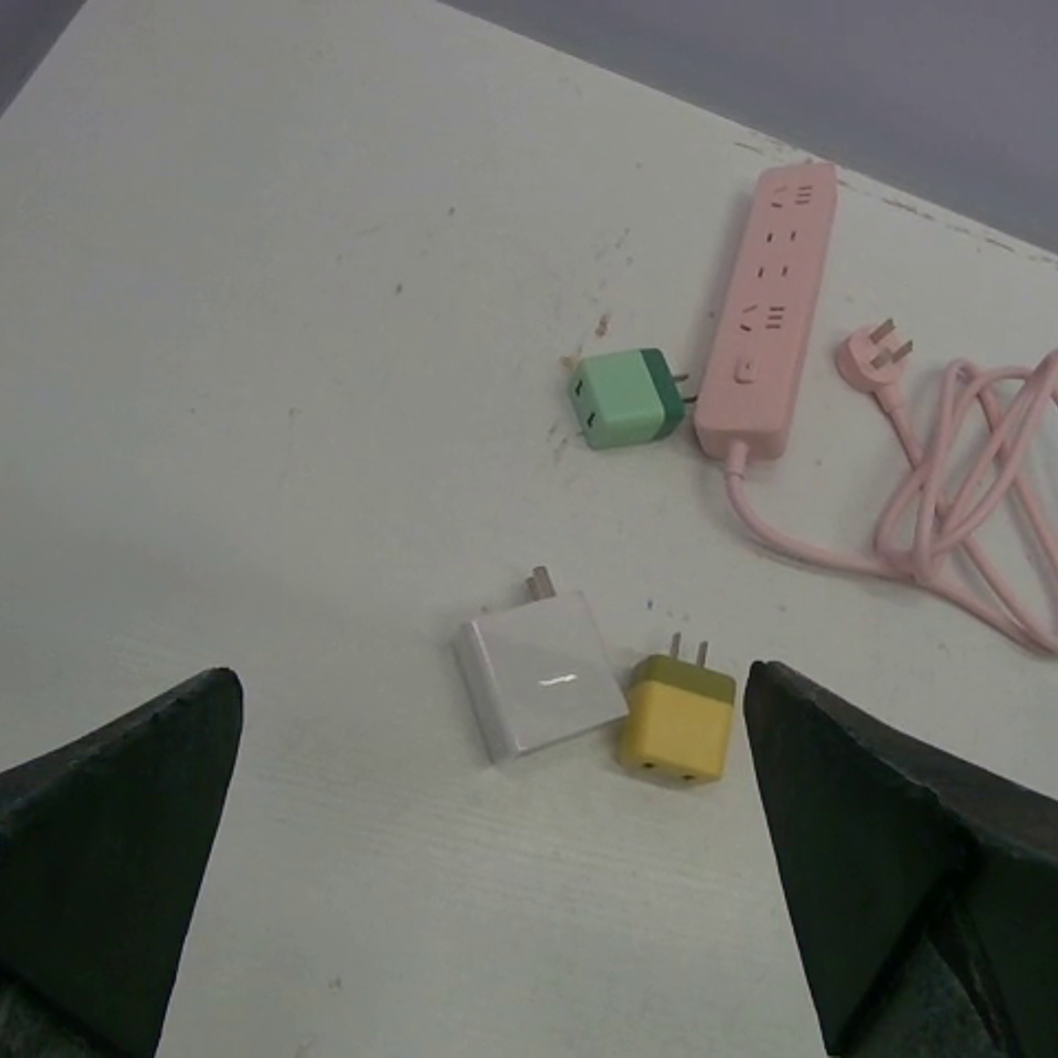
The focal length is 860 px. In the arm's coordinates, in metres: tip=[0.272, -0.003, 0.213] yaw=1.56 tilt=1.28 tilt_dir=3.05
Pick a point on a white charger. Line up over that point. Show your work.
White charger: pixel (541, 682)
Spot straight below the gripper: (381, 815)
Gap right in the picture ≈ 0.055 m
Gap up in the picture ≈ 0.050 m
Picture right, in the arm's axes = (cos(yaw), sin(yaw)) = (cos(1.56), sin(1.56)) = (0.011, 1.000)
Picture up, in the arm's axes = (-sin(yaw), cos(yaw)) = (-1.000, 0.011)
Move = gap right · picture right + gap up · picture up = 0.055 · (0.011, 1.000) + 0.050 · (-1.000, 0.011) = (-0.049, 0.056) m
New position = tip + move = (0.272, -0.003) + (-0.049, 0.056) = (0.223, 0.053) m
Length of the move = √((-0.049)² + 0.056²) = 0.074 m
Lined up already (within 0.02 m)? 0.074 ≥ 0.02, so no
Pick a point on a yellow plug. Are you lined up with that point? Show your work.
Yellow plug: pixel (677, 699)
Spot straight below the gripper: (381, 815)
Gap right in the picture ≈ 0.114 m
Gap up in the picture ≈ 0.045 m
Picture right, in the arm's axes = (cos(yaw), sin(yaw)) = (cos(1.56), sin(1.56)) = (0.011, 1.000)
Picture up, in the arm's axes = (-sin(yaw), cos(yaw)) = (-1.000, 0.011)
Move = gap right · picture right + gap up · picture up = 0.114 · (0.011, 1.000) + 0.045 · (-1.000, 0.011) = (-0.044, 0.114) m
New position = tip + move = (0.272, -0.003) + (-0.044, 0.114) = (0.228, 0.111) m
Length of the move = √((-0.044)² + 0.114²) = 0.122 m
Lined up (within 0.02 m)? 0.122 ≥ 0.02, so no
